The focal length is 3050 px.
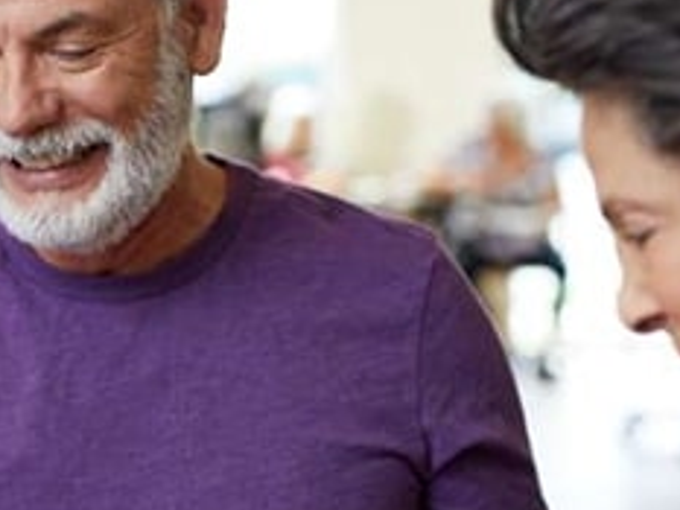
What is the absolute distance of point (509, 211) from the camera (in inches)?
479

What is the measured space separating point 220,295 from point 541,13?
834mm

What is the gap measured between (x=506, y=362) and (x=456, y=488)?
13cm

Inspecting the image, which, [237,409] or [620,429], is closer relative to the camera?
[237,409]

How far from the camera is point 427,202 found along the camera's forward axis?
1188 cm

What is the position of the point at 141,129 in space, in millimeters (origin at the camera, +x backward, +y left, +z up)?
(-2156, 141, 89)

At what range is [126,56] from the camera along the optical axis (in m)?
2.14

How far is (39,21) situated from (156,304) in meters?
0.23

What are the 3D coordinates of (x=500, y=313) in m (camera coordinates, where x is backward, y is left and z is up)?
(-13.00, -0.68, -0.25)

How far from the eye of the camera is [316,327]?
2184mm

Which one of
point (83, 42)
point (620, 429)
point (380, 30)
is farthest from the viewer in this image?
point (380, 30)

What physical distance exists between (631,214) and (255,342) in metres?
0.80

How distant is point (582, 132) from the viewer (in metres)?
1.42

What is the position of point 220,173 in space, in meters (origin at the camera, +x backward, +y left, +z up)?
(-2.27, 0.09, 0.06)

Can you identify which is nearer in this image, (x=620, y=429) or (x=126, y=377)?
(x=126, y=377)

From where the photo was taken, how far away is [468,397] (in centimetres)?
218

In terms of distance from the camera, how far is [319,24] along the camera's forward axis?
14120 mm

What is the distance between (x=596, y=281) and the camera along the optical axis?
1351cm

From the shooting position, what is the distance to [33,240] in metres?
2.12

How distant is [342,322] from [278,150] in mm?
10396

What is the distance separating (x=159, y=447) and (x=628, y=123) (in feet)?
2.74

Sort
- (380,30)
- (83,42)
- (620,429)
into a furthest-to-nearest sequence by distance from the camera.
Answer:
(380,30) → (620,429) → (83,42)

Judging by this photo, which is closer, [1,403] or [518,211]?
[1,403]
